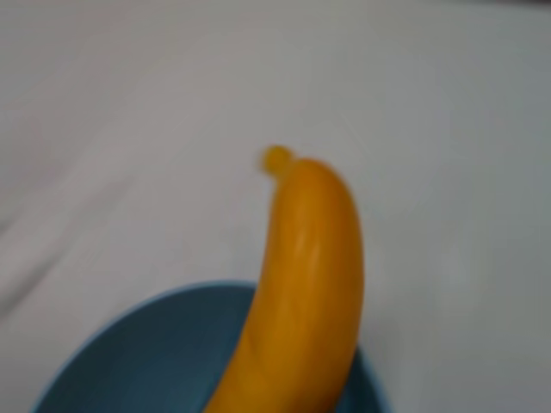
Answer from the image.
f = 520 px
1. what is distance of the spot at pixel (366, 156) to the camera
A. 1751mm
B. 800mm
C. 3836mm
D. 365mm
D. 365mm
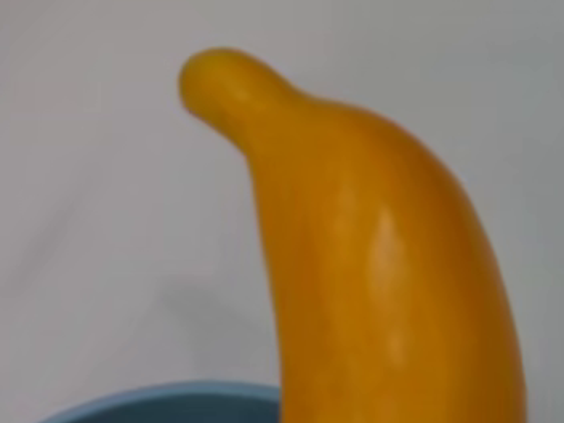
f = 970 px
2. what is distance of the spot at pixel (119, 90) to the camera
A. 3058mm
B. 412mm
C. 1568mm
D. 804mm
B. 412mm
